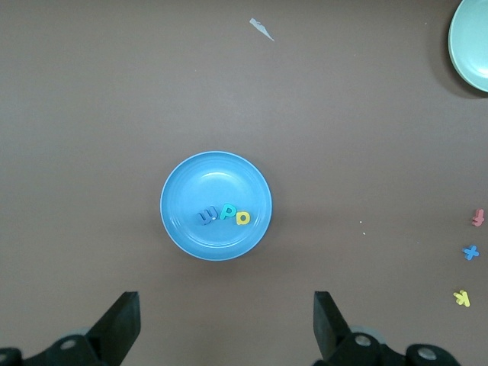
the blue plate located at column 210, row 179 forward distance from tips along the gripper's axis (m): 0.378
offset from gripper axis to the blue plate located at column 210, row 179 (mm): left: 55, up: 42
